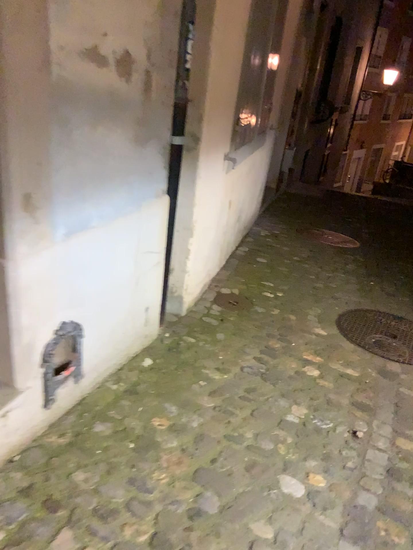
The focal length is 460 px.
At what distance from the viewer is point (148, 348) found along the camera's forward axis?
7.76ft

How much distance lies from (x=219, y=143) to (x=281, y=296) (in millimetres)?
1200

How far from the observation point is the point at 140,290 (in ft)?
7.28

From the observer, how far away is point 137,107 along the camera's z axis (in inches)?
68.8

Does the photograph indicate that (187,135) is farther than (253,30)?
No

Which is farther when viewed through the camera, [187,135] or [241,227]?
[241,227]

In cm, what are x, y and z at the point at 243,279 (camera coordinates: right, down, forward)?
(29, 8, 349)

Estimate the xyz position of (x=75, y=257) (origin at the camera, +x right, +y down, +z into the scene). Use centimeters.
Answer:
(-47, -4, 164)

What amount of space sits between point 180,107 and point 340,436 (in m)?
1.62

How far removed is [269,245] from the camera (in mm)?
4422

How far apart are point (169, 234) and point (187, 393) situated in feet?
2.88

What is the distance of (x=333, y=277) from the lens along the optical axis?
153 inches

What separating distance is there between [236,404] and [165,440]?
0.42m

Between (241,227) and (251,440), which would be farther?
(241,227)

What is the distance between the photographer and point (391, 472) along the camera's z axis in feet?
5.94

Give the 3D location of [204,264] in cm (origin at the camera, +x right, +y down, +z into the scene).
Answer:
(-1, -3, 312)

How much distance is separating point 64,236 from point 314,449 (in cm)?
129

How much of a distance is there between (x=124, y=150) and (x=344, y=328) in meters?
1.94

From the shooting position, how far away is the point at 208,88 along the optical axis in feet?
7.45

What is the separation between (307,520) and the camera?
1529mm

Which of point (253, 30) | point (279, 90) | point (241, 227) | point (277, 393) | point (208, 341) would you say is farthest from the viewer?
point (279, 90)

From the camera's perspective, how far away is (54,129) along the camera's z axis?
1365mm

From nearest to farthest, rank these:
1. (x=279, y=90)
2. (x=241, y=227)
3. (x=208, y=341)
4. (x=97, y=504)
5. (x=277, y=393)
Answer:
(x=97, y=504) < (x=277, y=393) < (x=208, y=341) < (x=241, y=227) < (x=279, y=90)
